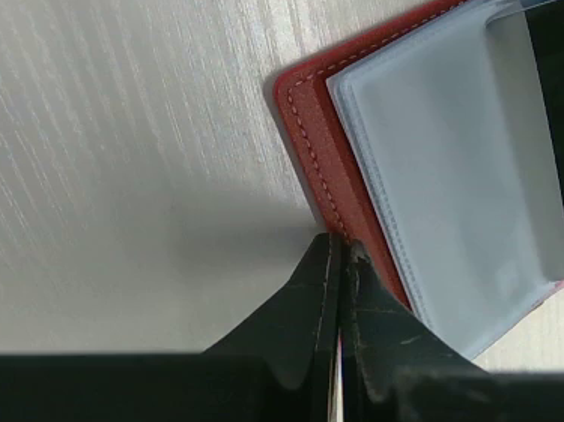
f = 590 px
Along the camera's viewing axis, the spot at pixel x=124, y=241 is 0.13 meters out.
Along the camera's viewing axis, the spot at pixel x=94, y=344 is 0.14 meters out.
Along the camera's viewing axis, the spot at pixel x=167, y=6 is 0.12 meters out.
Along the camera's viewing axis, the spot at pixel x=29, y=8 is 0.11 meters out.
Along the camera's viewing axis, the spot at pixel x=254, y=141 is 0.13 meters out.
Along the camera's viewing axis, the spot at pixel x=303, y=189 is 0.14 meters out.
